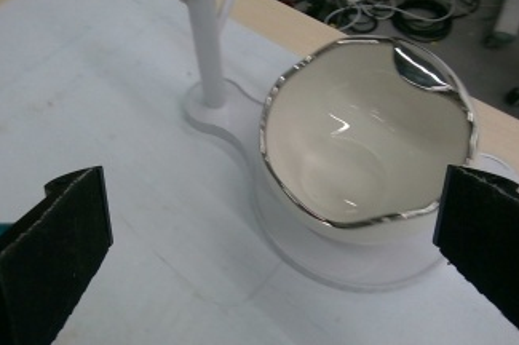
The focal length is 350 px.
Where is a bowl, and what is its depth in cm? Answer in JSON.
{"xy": [368, 117], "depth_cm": 26.9}
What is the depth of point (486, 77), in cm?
118.7
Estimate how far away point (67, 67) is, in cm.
37.6
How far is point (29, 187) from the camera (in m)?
0.30
